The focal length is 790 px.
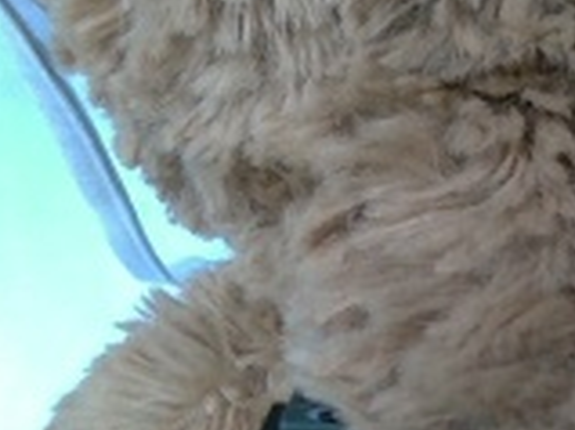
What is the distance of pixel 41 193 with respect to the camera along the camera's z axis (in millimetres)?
367

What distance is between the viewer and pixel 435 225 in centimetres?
8.1

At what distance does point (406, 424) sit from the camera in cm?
7.5

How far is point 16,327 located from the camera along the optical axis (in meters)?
0.342

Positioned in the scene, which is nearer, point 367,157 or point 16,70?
point 367,157

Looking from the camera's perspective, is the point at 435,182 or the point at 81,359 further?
the point at 81,359

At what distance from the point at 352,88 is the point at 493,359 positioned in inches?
1.32

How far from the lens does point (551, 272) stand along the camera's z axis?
76 millimetres

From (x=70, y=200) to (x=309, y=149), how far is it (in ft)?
0.940

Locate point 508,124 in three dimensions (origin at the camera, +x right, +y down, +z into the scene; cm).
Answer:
(2.3, -1.0, 8.2)

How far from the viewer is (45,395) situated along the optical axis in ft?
1.069

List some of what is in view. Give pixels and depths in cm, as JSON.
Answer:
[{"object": "fur", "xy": [518, 229], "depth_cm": 7.8}]

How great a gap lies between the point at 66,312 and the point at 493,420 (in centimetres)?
28.7

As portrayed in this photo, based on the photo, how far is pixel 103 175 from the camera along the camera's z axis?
361 mm

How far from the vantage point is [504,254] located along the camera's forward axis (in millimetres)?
78

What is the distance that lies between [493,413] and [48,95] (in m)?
0.346

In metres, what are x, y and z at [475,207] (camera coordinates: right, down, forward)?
(0.019, -0.001, 0.080)
